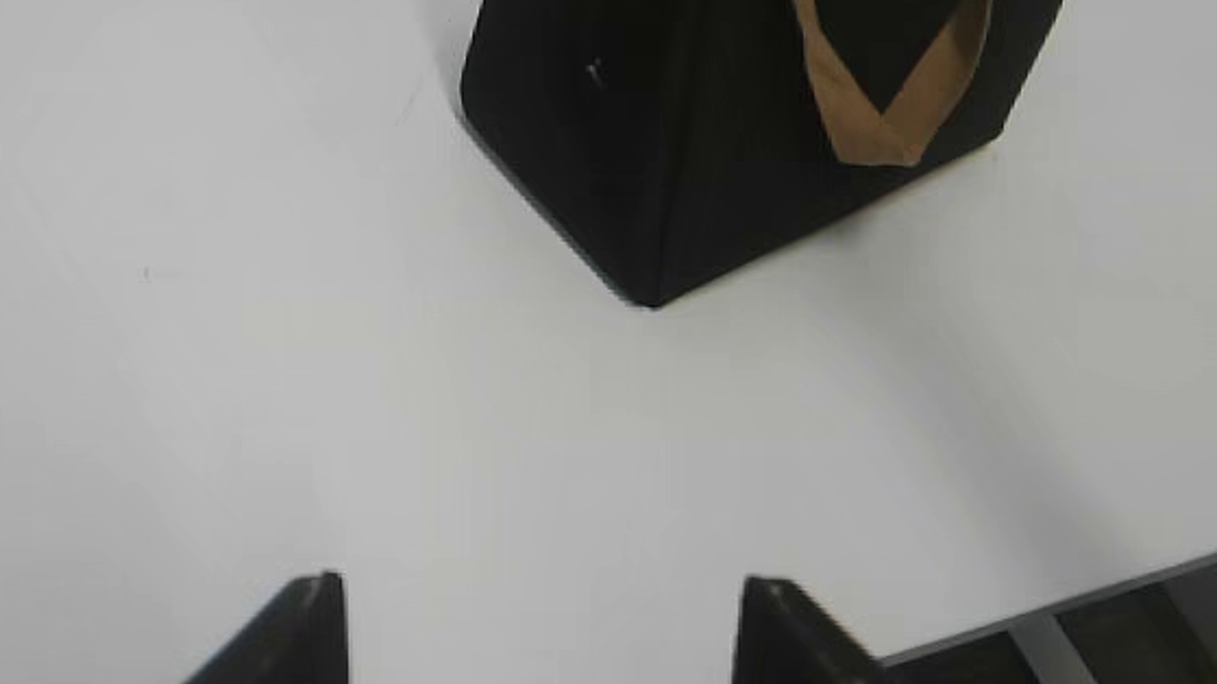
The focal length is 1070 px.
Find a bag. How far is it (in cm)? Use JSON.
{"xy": [695, 79], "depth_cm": 39.2}
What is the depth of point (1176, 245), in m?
0.53
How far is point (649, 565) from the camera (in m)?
0.39
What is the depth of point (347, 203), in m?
0.48
